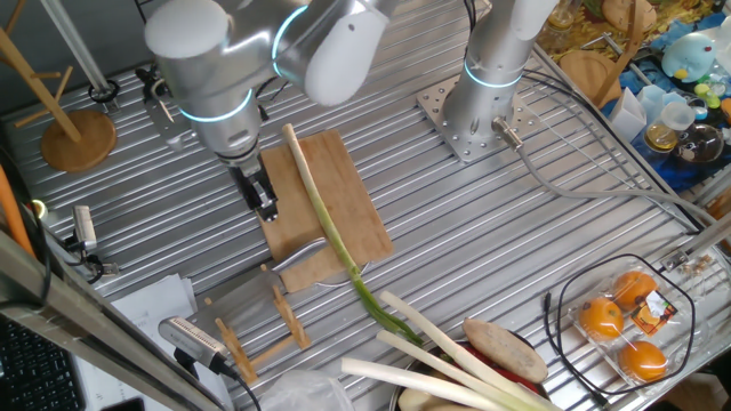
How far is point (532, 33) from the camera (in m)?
0.979
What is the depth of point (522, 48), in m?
1.003
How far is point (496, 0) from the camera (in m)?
0.929
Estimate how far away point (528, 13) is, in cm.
90.4
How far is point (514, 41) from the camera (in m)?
0.980
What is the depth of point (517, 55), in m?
1.016
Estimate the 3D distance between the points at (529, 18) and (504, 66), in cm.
12.9
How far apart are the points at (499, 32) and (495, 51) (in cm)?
4.5
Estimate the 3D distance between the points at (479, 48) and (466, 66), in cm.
7.5
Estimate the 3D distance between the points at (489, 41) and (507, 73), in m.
0.087
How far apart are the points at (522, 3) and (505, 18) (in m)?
0.057
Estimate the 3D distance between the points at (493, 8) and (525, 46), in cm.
10.3
